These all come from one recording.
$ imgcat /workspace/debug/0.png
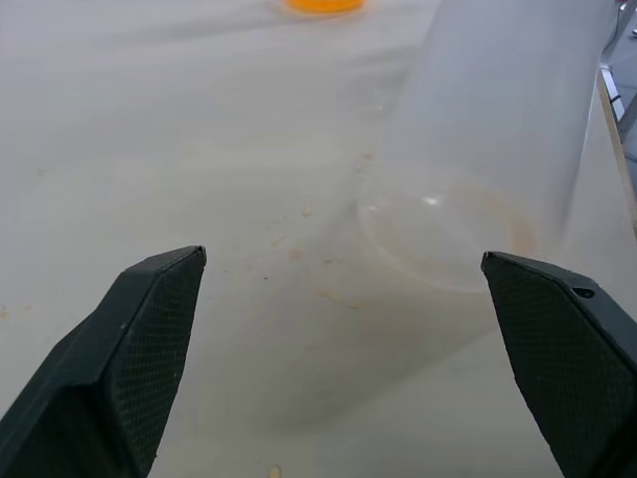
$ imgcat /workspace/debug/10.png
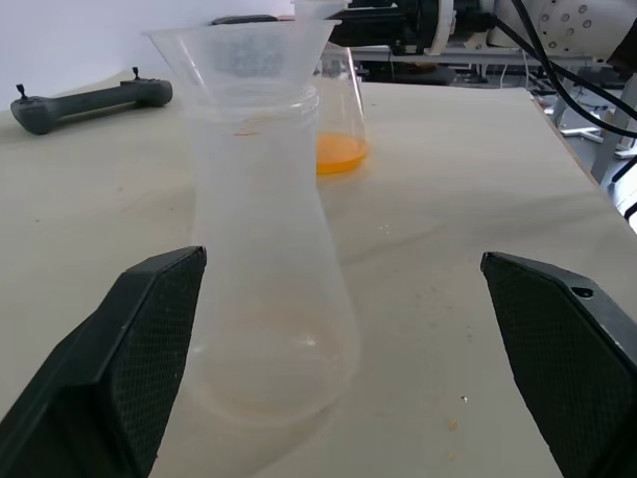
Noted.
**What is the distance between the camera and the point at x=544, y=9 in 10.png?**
Roughly 309 millimeters

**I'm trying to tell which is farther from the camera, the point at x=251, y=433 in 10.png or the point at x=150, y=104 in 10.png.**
The point at x=150, y=104 in 10.png

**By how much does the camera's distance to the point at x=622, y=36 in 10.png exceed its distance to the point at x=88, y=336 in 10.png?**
Roughly 242 millimeters

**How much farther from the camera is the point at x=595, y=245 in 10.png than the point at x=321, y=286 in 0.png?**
134 millimeters

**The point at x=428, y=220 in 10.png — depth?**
Roughly 324 millimeters

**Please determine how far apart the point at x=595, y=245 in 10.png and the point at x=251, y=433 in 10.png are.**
Roughly 268 millimeters

